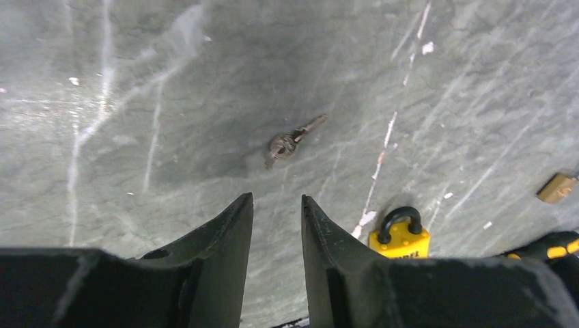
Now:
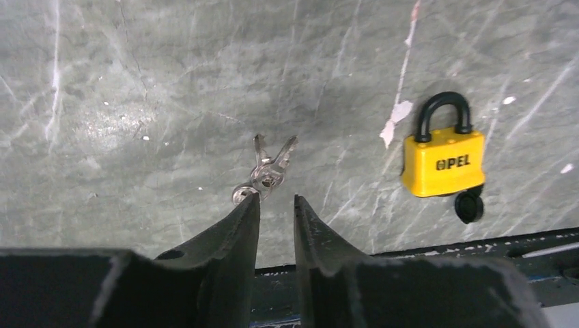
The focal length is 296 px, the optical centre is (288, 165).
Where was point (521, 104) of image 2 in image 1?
[457, 195]
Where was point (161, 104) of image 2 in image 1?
hidden
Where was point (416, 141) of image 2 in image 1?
[379, 241]
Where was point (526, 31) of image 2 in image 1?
[462, 154]
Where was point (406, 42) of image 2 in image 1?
[373, 177]
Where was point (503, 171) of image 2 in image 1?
[443, 235]
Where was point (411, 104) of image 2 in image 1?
[375, 212]
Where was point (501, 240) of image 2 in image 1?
hidden
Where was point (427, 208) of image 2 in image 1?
hidden
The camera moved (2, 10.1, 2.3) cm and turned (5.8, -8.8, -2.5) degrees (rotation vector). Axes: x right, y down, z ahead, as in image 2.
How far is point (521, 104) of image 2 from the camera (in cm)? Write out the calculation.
In image 1: (457, 195)
Lens distortion: small
Corrected for the turn = (457, 195) rotated by (-5.8, 8.8, 2.5) degrees = (525, 240)
Parallax in y = 240 − 104 = 136 px
Pixels from centre = 240 − 165 = 75 px
Depth = (focal length × move down − pixels from centre × move ahead) / parallax = (296 × 10.1 − 75 × 2.3) / 136 = (2989.6 − 172.5) / 136 = 2817.1 / 136 = 20.7 cm
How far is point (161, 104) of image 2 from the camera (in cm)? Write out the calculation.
In image 1: hidden, so can't triangulate
Estimated depth ≈ 15.8 cm
